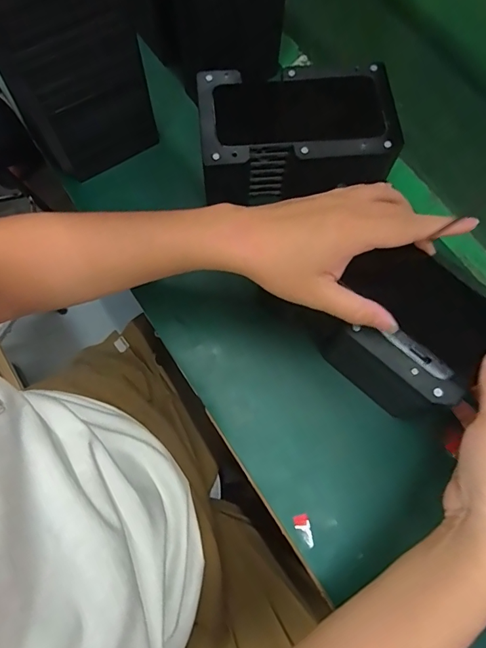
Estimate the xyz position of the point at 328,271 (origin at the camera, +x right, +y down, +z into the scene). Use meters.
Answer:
(0.062, -0.038, 0.308)

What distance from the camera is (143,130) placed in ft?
1.531

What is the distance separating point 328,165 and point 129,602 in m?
0.396

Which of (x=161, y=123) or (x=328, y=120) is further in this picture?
(x=161, y=123)

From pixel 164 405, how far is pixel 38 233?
0.942ft

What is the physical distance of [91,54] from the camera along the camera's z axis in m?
0.369

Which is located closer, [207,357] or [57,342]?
[207,357]

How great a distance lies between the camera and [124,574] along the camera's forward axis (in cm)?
28.9

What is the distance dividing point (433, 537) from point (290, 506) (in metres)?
0.120

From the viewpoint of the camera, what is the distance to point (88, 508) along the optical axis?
293 millimetres

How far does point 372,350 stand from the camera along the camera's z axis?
1.107 ft

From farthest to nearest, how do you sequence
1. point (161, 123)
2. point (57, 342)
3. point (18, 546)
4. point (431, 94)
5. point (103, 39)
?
1. point (57, 342)
2. point (431, 94)
3. point (161, 123)
4. point (103, 39)
5. point (18, 546)

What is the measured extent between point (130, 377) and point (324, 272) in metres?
0.335

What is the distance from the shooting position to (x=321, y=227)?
0.297 meters

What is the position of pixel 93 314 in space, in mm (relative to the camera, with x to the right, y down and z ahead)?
(-453, -29, 1285)

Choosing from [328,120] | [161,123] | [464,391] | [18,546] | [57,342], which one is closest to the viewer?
[18,546]

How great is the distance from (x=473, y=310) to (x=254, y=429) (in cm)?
31.1

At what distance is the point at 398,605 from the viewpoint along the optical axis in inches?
11.22

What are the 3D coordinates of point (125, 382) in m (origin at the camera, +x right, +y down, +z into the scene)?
(-0.152, 0.076, 0.548)

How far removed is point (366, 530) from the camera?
0.365 meters

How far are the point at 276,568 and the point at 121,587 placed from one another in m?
0.330

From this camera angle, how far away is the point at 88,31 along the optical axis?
1.152ft

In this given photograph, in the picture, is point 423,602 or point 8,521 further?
point 423,602
